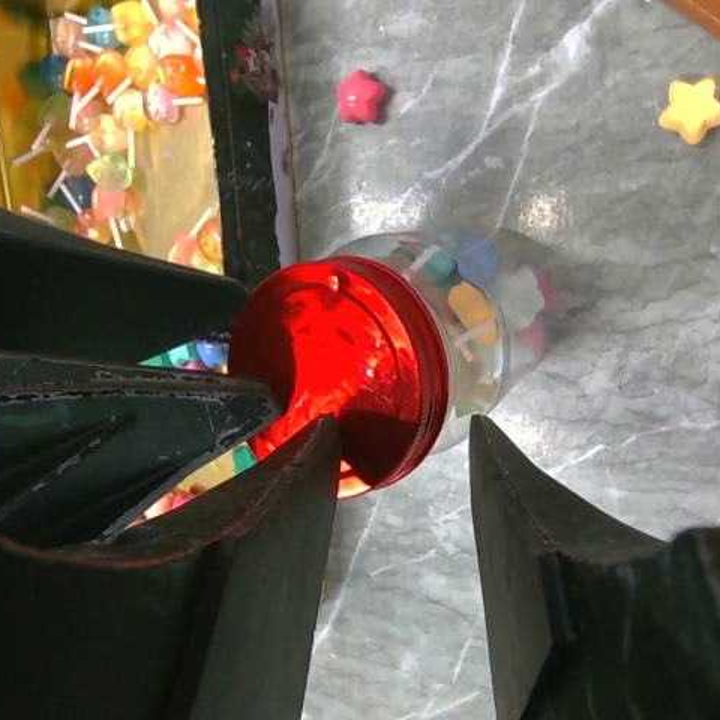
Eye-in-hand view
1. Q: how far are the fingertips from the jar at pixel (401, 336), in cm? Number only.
2.5
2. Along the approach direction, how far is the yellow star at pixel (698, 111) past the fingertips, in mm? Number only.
123
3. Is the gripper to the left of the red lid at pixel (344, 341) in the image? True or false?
False.
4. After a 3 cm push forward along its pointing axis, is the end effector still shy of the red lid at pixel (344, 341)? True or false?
False.
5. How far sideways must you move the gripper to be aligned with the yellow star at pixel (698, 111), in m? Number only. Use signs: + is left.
-0.104
